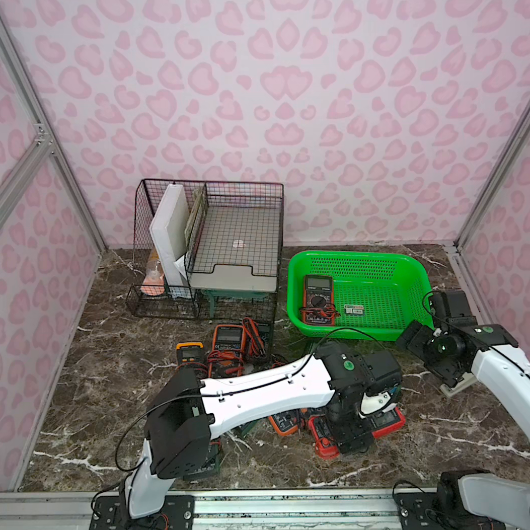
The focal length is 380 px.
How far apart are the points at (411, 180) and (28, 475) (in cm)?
120.6
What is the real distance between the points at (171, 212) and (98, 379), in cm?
45.8
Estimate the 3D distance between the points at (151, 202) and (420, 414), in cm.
91.9
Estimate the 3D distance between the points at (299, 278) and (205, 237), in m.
0.30
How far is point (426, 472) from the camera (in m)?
0.80
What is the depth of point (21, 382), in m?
0.88
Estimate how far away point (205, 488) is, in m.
0.79
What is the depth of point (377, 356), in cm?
60.6
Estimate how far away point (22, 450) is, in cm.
88.2
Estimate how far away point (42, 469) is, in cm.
81.5
